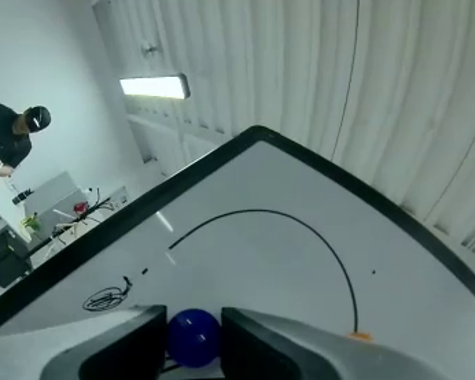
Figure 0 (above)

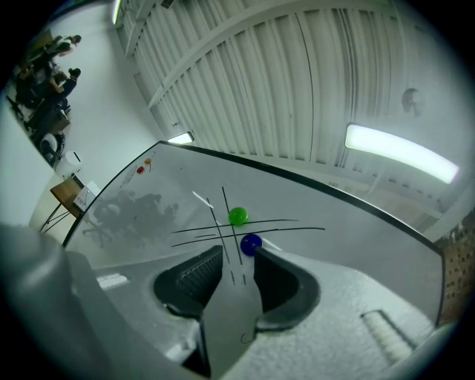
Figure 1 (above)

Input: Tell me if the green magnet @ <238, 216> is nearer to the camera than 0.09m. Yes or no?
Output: No
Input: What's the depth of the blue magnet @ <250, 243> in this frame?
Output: Roughly 0.14m
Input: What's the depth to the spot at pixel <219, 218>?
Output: Roughly 0.18m
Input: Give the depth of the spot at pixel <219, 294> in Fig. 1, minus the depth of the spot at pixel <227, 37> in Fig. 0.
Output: -1.33m
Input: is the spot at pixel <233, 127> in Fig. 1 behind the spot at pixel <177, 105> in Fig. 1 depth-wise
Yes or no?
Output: No
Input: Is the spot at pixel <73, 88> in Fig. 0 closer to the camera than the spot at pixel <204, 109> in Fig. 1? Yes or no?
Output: No
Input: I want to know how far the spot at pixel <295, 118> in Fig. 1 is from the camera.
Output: Roughly 1.06m
